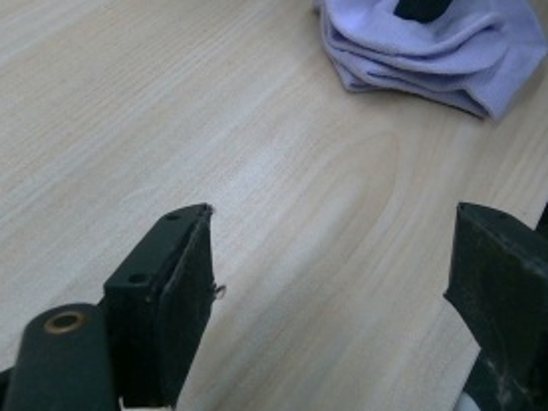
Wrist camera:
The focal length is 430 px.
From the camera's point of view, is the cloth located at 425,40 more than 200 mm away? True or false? false
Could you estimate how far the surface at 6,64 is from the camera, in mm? approximately 162 mm
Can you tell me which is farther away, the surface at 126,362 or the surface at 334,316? the surface at 334,316
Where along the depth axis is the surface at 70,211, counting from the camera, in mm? approximately 138 mm
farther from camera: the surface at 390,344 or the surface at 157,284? the surface at 390,344
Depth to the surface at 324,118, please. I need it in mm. approximately 167 mm
